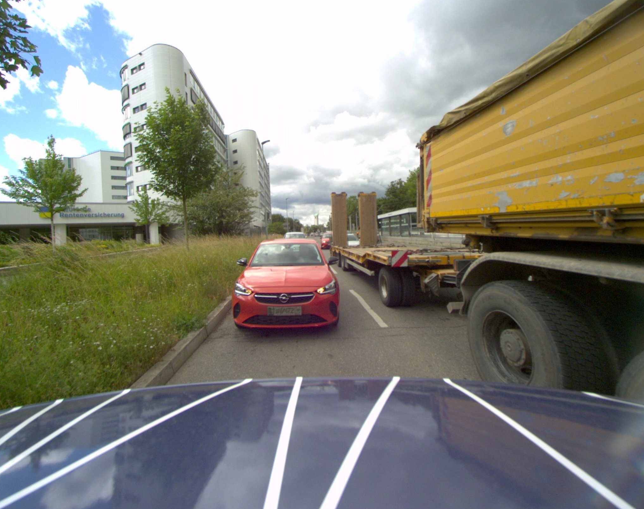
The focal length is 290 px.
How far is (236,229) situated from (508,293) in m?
20.3

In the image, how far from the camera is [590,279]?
2.20 m

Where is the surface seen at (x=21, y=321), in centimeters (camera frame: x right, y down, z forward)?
(-446, 100, 401)

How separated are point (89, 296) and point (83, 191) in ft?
49.9

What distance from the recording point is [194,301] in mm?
5272

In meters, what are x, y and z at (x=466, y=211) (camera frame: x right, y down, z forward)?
(1.31, -0.40, 2.71)

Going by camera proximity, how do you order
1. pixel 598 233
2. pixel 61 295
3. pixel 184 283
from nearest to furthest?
1. pixel 598 233
2. pixel 61 295
3. pixel 184 283

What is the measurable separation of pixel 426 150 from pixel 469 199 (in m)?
1.08

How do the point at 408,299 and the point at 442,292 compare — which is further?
the point at 442,292

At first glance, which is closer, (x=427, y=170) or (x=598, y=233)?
(x=598, y=233)

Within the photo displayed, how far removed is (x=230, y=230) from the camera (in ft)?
67.1

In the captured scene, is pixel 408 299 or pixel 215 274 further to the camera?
pixel 215 274

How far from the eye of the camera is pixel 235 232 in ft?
70.8

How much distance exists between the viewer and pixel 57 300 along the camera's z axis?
15.8ft

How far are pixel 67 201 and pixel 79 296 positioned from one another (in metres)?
16.2

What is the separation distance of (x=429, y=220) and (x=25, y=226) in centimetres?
4688

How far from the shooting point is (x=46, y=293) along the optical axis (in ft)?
17.1

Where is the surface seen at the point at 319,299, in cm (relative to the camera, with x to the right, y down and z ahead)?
(-5, 64, 420)

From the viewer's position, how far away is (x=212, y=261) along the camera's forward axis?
8.04 metres

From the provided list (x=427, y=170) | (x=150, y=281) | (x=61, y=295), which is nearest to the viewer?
(x=427, y=170)

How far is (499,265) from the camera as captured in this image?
303 cm

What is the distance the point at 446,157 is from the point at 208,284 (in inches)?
215

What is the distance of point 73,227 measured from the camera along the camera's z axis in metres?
36.4
